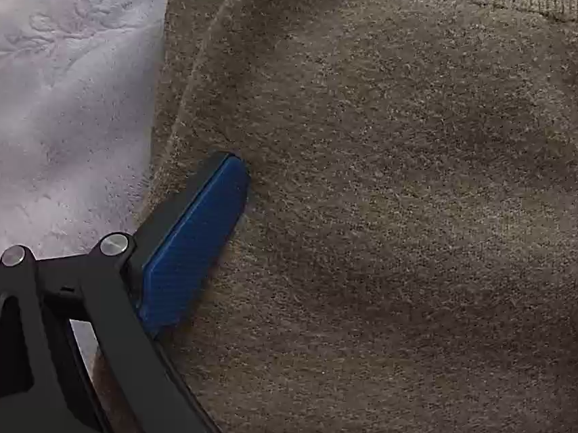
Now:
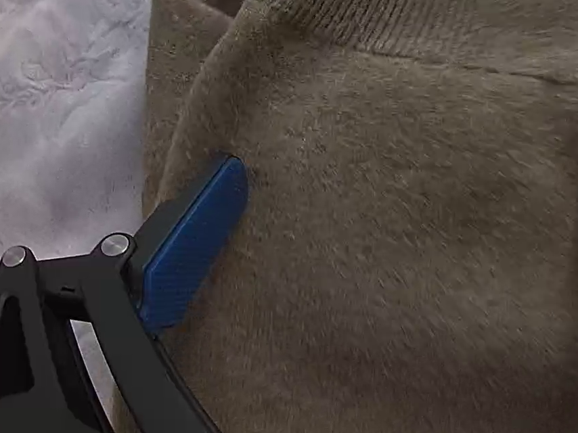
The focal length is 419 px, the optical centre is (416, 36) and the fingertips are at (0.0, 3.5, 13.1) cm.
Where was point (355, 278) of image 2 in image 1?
[372, 194]
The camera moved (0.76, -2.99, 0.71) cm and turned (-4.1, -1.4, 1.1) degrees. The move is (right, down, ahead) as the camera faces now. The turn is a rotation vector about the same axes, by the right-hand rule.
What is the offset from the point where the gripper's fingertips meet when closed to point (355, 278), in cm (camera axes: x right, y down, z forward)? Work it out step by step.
In image 1: (372, 194)
Lens distortion: too large to triangulate
Estimated depth ~ 9.4 cm
Right of the camera ~ -1.6 cm
Down from the camera ~ 6.2 cm
Offset = (right, down, depth) - fingertips = (-1.6, 6.2, 9.4) - (0.0, 3.5, 13.1) = (-1.6, 2.7, -3.7) cm
Between the fingers? maybe
